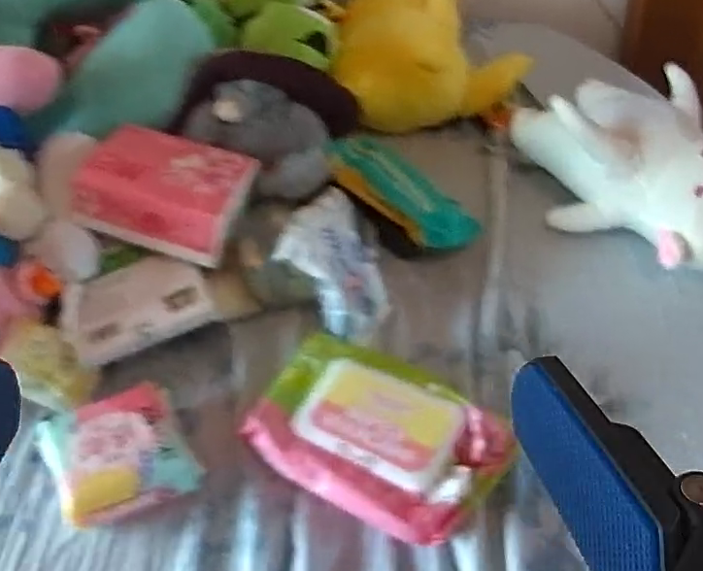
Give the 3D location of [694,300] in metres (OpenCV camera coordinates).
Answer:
(0.307, 0.025, 0.473)

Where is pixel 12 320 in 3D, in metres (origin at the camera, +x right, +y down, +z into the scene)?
(-0.234, 0.032, 0.372)

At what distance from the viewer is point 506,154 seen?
60.4cm

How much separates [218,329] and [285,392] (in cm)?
9.9

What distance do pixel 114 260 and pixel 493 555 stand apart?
1.068 feet

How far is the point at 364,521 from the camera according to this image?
1.153 feet

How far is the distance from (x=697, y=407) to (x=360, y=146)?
361mm

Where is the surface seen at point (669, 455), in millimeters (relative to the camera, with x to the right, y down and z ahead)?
(230, 129, 377)

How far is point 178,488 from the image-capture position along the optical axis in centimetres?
32.7

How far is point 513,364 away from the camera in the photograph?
436 mm

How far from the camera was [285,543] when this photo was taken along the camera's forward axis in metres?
0.34

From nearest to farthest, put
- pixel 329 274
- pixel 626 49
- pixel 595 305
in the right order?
pixel 329 274 < pixel 595 305 < pixel 626 49

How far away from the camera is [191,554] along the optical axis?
1.106ft

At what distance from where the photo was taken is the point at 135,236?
1.289 ft

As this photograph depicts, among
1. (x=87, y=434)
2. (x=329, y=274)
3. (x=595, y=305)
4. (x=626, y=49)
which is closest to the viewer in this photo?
(x=87, y=434)

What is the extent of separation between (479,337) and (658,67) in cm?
71.1

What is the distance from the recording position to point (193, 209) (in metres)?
0.39

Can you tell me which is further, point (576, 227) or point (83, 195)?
point (576, 227)

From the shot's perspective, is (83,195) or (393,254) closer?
(83,195)

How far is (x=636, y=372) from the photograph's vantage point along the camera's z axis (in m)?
0.43

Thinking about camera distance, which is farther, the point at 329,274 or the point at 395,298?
the point at 395,298

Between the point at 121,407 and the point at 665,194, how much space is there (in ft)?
1.49

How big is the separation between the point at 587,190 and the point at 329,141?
0.24 meters
